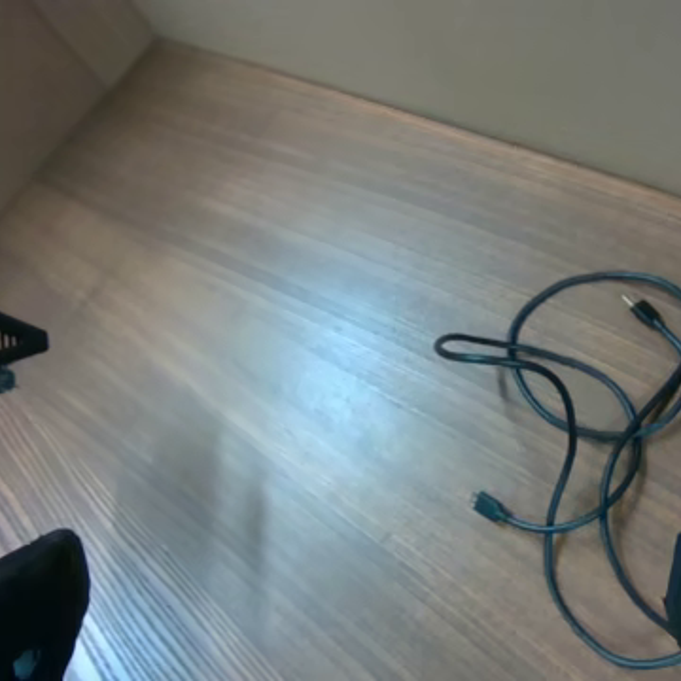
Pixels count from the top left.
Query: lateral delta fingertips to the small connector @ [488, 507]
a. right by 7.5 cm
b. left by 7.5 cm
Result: a
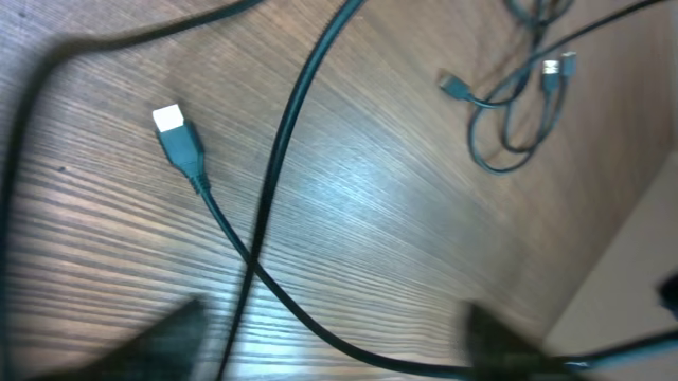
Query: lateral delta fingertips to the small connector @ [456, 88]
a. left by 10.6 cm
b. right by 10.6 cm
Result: b
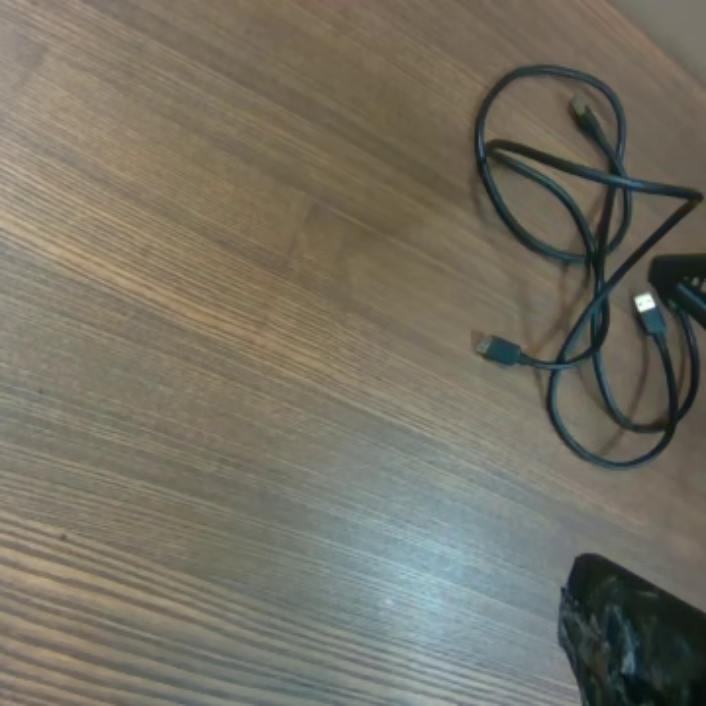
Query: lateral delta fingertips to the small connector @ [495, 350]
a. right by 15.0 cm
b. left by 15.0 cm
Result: a
